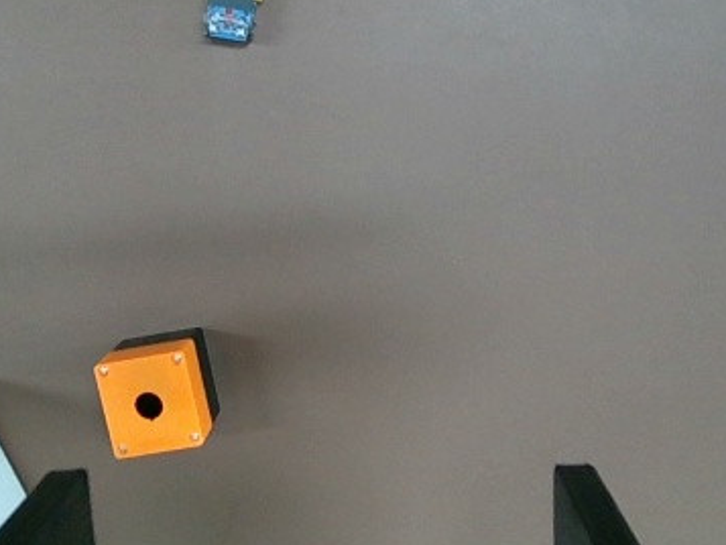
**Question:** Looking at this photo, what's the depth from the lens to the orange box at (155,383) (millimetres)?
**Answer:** Roughly 609 mm

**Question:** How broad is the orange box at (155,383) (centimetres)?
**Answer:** Roughly 8.6 cm

